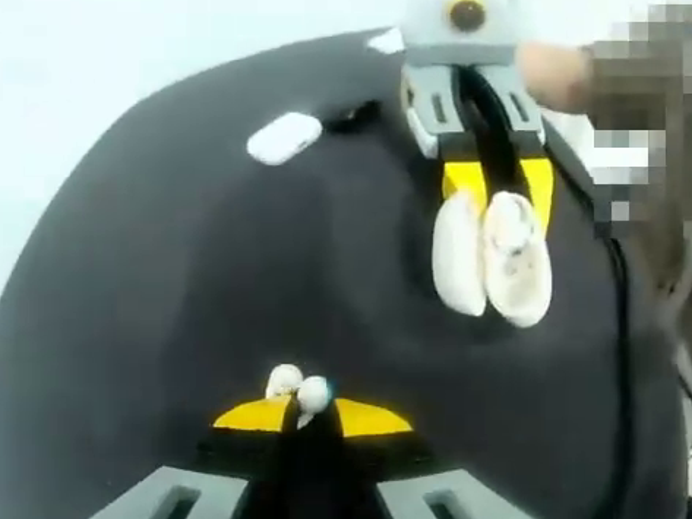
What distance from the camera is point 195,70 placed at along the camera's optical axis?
0.518m

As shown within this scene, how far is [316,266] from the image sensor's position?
16.8 cm

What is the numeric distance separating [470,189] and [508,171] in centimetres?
5.0

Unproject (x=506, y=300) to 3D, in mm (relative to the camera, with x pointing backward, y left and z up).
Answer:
(-113, -65, -16)

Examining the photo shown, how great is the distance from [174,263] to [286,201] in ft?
0.290

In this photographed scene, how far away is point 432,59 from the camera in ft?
0.539

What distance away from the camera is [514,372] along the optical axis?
11.7 centimetres

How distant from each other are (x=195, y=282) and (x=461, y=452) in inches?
6.75

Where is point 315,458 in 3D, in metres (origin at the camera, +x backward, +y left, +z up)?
(-0.109, 0.011, -0.083)

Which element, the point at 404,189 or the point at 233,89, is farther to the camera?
the point at 233,89

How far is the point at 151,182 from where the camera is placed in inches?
10.30

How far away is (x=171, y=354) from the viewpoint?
0.148m

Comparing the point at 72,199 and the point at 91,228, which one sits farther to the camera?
the point at 72,199

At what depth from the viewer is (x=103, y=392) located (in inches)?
5.34

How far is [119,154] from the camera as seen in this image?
34.2 centimetres

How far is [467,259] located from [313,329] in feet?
0.255

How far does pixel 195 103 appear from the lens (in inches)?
14.90

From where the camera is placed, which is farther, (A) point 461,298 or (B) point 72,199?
(B) point 72,199

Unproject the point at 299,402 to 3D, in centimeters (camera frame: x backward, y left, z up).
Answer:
(-11.3, 1.7, -5.7)

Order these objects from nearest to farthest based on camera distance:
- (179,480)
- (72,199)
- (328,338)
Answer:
(179,480) < (328,338) < (72,199)

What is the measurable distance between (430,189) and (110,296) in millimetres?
240

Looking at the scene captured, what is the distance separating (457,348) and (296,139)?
0.185 meters

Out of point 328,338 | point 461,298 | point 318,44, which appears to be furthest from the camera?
point 318,44
